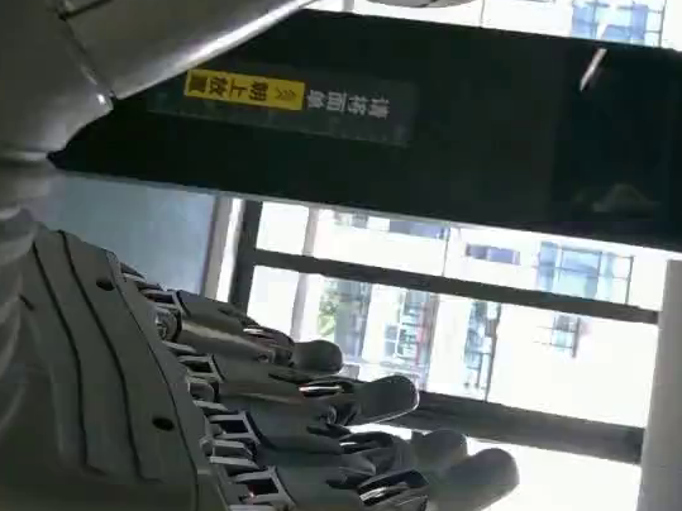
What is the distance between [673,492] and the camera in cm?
241.6

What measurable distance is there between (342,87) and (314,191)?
0.082 m

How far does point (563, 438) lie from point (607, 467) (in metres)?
0.270

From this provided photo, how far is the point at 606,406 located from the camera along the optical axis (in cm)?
268.2

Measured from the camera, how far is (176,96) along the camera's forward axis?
44.3 centimetres

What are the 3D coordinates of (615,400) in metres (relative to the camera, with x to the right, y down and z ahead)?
(1.418, 0.749, 2.670)

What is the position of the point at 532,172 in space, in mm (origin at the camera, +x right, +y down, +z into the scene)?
(138, -60, 382)

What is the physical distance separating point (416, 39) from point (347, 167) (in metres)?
0.110

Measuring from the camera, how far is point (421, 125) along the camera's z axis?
1.314 ft

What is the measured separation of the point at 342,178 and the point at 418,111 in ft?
0.245

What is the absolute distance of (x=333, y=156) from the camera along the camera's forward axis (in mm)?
411

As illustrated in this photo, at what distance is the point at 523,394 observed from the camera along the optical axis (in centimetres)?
279.4

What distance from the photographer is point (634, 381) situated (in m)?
2.645

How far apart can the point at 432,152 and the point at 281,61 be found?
0.137m

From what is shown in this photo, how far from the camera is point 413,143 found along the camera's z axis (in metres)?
0.400

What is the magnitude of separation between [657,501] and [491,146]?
9.126 feet

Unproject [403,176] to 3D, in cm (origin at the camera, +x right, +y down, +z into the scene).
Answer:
(4.6, -5.8, 39.8)

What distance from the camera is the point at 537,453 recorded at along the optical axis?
8.915 feet
